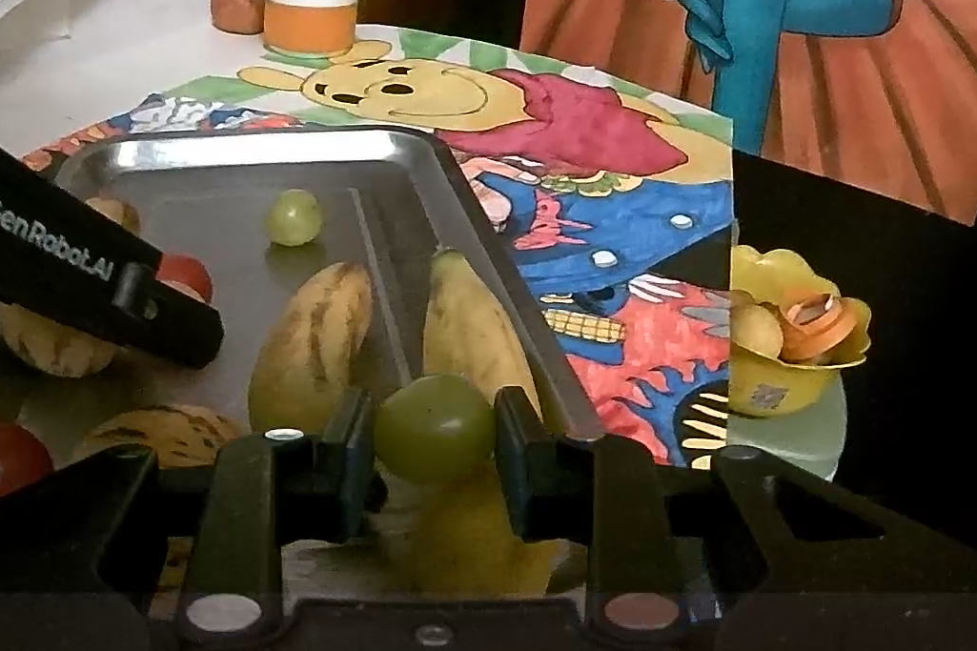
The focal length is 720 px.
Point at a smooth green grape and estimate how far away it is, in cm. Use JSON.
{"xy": [434, 426], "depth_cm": 12.8}
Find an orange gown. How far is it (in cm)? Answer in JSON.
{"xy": [840, 95], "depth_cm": 68.6}
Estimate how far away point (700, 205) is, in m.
0.347
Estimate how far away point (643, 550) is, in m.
0.065
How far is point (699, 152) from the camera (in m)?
0.471
